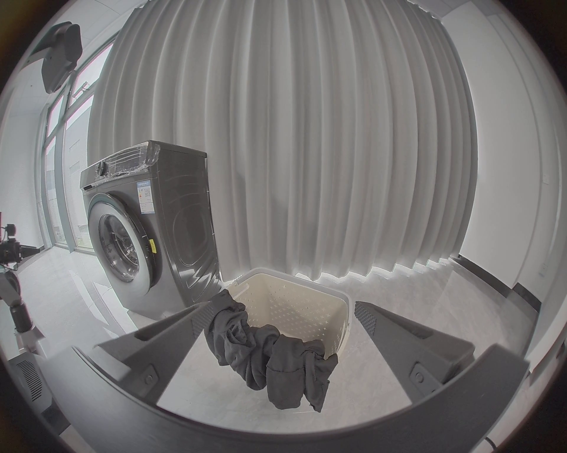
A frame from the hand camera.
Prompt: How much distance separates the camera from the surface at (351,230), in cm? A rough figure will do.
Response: 91 cm

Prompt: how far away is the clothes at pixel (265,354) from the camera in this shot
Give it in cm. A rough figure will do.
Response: 29 cm

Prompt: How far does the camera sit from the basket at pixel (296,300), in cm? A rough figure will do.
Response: 55 cm

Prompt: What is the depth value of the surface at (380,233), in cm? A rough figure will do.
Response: 91 cm

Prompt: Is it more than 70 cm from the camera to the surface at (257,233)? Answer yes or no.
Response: yes

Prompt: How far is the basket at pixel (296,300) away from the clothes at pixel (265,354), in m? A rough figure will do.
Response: 0.27 m

